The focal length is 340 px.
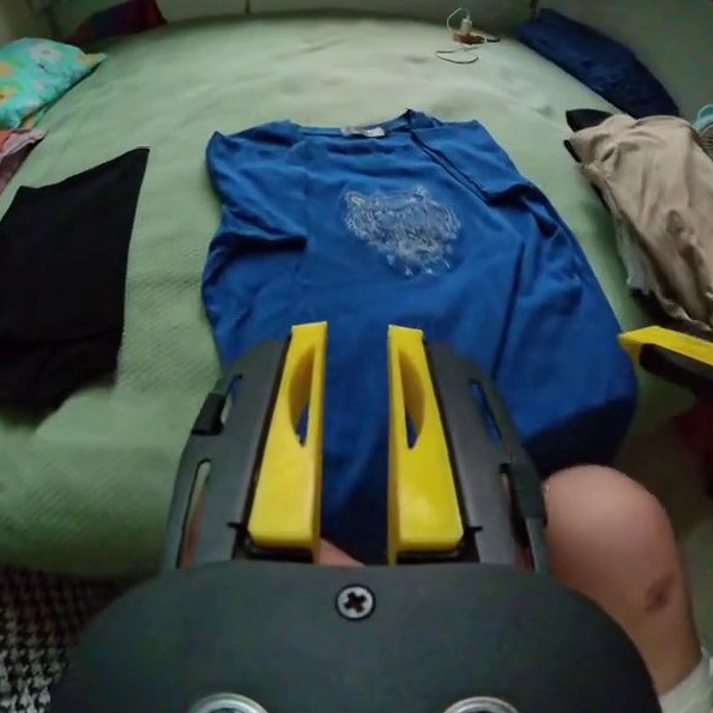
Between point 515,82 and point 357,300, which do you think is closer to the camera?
point 357,300

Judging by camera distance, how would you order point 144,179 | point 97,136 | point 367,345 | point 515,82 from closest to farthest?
point 367,345, point 144,179, point 97,136, point 515,82

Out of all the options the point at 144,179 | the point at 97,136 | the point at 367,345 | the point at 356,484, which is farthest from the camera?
the point at 97,136

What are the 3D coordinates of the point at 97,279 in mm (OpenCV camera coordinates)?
(-319, -92, 336)

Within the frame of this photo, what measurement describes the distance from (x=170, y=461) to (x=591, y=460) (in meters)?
0.478

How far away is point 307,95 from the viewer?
1.827 ft

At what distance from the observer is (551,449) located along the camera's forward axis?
331 millimetres

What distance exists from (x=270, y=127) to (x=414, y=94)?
0.358m

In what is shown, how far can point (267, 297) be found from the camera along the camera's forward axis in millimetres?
361

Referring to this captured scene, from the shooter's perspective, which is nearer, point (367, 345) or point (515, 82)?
point (367, 345)

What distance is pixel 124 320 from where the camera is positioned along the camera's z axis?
0.332 metres

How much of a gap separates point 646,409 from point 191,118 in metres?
0.912

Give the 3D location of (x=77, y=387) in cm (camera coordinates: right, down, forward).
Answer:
(-31.2, 3.6, 29.9)

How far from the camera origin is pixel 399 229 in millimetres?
422

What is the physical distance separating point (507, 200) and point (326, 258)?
30.7 cm

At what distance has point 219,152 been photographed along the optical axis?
17.14 inches

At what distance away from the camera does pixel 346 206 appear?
42.8 cm

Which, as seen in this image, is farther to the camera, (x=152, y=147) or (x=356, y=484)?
(x=152, y=147)

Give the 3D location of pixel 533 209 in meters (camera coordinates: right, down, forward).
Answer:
(0.274, -0.227, 0.448)

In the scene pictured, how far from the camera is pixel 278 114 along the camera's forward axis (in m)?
0.512

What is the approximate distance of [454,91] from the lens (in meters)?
0.640

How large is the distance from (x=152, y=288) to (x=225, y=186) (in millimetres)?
178

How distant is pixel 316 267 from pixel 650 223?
455mm
